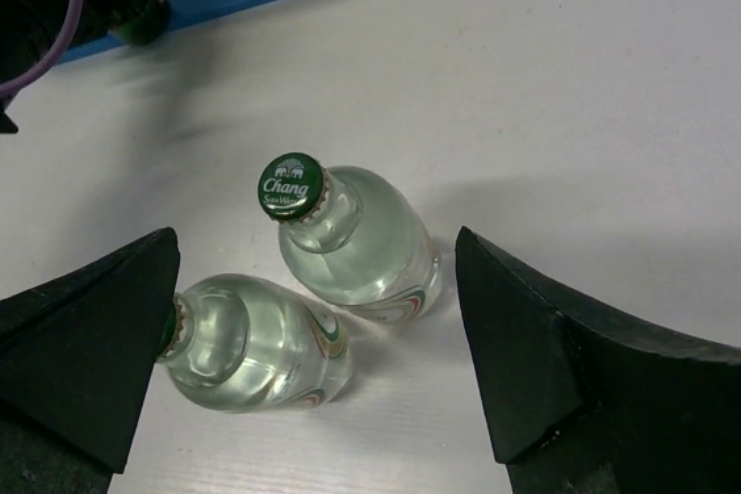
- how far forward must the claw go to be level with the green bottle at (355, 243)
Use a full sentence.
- To be level with the green bottle at (355, 243), the gripper must still advance 37 mm.
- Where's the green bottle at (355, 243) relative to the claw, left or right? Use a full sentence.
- To grasp the green bottle at (355, 243), the jaws have to slide right.
